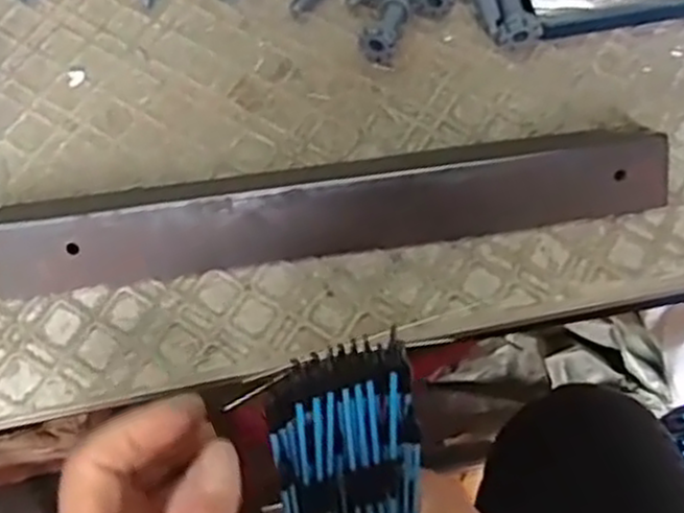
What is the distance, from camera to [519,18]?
41.2 cm

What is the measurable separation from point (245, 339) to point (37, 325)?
0.10 m

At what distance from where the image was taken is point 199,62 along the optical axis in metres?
0.42

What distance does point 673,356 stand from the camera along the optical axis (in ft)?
2.84

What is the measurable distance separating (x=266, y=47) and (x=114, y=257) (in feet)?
0.47

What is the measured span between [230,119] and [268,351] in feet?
0.41

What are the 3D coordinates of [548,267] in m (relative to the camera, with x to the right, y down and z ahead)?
(0.096, 0.006, 0.376)

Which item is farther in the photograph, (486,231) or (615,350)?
(615,350)

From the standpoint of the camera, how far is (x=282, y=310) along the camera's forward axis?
14.24 inches

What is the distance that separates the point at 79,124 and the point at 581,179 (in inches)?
9.79

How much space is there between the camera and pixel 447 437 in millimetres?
1016

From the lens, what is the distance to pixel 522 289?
370mm

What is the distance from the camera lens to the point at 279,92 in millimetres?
412

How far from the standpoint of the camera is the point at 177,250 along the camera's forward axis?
1.196ft

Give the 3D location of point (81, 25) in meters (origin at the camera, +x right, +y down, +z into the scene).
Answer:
(-0.141, -0.124, 0.424)

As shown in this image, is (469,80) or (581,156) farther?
(469,80)

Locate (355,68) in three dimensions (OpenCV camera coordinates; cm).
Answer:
(0.6, -9.9, 41.9)

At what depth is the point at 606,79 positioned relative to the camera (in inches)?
16.52

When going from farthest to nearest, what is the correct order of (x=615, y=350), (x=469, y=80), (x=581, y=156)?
(x=615, y=350) > (x=469, y=80) > (x=581, y=156)

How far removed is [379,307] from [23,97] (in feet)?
0.70

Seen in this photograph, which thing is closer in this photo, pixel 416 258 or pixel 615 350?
pixel 416 258

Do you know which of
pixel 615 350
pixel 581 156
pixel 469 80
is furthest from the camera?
pixel 615 350

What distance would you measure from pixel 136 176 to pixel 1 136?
7.3 centimetres
